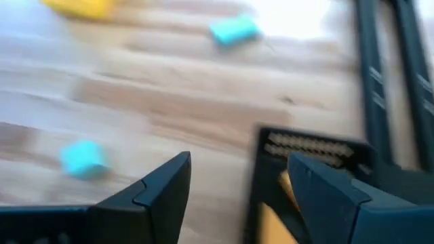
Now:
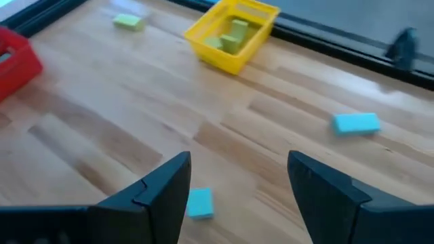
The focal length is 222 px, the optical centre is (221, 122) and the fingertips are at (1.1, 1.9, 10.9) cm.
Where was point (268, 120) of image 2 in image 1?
[151, 56]
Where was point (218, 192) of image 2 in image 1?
[110, 144]
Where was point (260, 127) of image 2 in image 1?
[143, 65]
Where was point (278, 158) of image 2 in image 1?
[168, 89]
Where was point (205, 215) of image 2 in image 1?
[93, 169]
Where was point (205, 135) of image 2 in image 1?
[82, 92]
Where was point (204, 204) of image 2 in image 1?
[88, 158]
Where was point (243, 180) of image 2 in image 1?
[133, 122]
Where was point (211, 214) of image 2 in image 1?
[103, 166]
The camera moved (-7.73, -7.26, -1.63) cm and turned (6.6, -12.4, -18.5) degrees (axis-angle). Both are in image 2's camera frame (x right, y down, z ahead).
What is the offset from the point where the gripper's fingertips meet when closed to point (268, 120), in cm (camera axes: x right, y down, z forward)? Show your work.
Match in image 1: (151, 56)
Lens distortion: small
Without the rotation = (151, 56) rotated by (-6.6, 12.4, 18.5) degrees = (220, 74)
Parallax in x = 220 - 268 = -48 px
Pixels from centre = 220 - 221 = -1 px
Depth = (focal length * move right - pixels from centre * move ahead) / parallax = (222 * (-7.73) - (-1) * (-1.63)) / (-48) = (-1716.06 - 1.63) / (-48) = -1717.69 / (-48) = 35.8 cm
Right of the camera = (x - centre x) * depth / focal length = (268 - 221) * 35.8 / 222 = 7.6 cm
Down from the camera = (y - centre y) * depth / focal length = (120 - 122) * 35.8 / 222 = -0.3 cm
From the fingertips = (right, down, depth) - fingertips = (7.6, -0.3, 35.8) - (1.1, 1.9, 10.9) = (6.5, -2.2, 24.9) cm
Between the fingers? no
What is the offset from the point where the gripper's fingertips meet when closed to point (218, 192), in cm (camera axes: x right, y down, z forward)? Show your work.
Match in image 1: (110, 144)
Lens distortion: small
Without the rotation = (110, 144) rotated by (-6.6, 12.4, 18.5) degrees = (159, 140)
Parallax in x = 159 - 218 = -59 px
Pixels from centre = 159 - 221 = -62 px
Depth = (focal length * move right - pixels from centre * move ahead) / parallax = (222 * (-7.73) - (-62) * (-1.63)) / (-59) = (-1716.06 - 101.06) / (-59) = -1817.12 / (-59) = 30.8 cm
Right of the camera = (x - centre x) * depth / focal length = (218 - 221) * 30.8 / 222 = -0.4 cm
Down from the camera = (y - centre y) * depth / focal length = (192 - 122) * 30.8 / 222 = 9.7 cm
From the fingertips = (right, down, depth) - fingertips = (-0.4, 9.7, 30.8) - (1.1, 1.9, 10.9) = (-1.5, 7.8, 19.9) cm
Between the fingers? no
